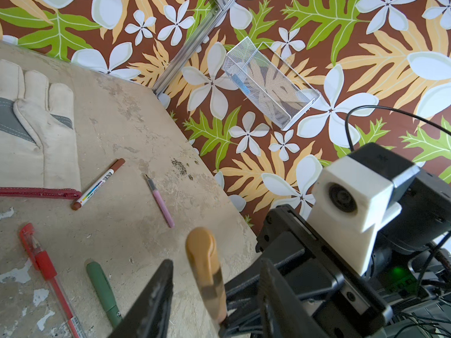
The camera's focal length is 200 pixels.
Prompt: Figure out the three-component gripper-frame offset to the dark green pen at (104,290).
Options: left 13.6 centimetres, then down 15.7 centimetres, then forward 9.1 centimetres | right 13.6 centimetres, then up 15.7 centimetres, then forward 9.1 centimetres | left 13.6 centimetres, then up 15.7 centimetres, then forward 9.1 centimetres | right 13.6 centimetres, then down 15.7 centimetres, then forward 9.1 centimetres
Response: left 13.6 centimetres, then down 15.7 centimetres, then forward 9.1 centimetres

Prompt: Lateral shift needed to align the end effector with the bare-tipped pink pen at (160,203)?
Options: right 11.0 centimetres | left 11.0 centimetres
Response: left 11.0 centimetres

Prompt: Is the brown-ended white marker right of the gripper or left of it?
Options: right | left
Response: left

Prompt: What is the depth gap between the gripper fingertips and the brown-ended white marker, along the approach direction only?
Options: 45.7 centimetres | 21.9 centimetres | 31.6 centimetres | 15.1 centimetres
Response: 21.9 centimetres

